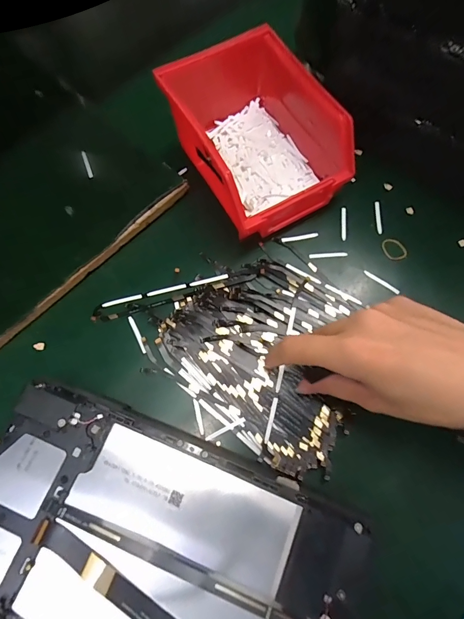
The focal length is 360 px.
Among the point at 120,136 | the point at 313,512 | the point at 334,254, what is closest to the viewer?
the point at 313,512

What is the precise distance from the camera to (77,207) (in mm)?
310

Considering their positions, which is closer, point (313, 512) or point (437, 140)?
point (313, 512)

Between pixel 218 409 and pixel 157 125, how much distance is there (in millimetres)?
264

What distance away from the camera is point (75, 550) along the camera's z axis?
0.212 metres

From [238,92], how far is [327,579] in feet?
1.263

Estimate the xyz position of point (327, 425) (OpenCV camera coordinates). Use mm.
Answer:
(67, 81, 253)

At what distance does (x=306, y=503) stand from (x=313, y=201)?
0.225 m

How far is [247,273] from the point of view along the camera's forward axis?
0.297m

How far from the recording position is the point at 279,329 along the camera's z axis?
280mm

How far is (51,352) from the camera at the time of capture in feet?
0.916

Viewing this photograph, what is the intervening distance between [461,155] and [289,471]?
0.889 feet

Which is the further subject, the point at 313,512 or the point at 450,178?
the point at 450,178

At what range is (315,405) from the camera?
0.259 metres

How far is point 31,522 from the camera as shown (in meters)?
0.217

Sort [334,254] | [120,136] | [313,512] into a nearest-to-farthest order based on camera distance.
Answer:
[313,512] → [334,254] → [120,136]

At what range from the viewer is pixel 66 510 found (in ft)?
0.713

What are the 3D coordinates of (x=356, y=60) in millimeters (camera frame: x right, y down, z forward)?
(94, -188, 272)

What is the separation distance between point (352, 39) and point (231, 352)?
0.810ft

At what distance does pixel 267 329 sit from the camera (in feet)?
0.913

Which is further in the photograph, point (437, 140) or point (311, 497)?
point (437, 140)

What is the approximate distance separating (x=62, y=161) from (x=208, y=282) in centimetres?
17.8

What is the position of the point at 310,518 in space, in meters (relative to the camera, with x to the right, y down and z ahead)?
(0.047, 0.125, 0.216)
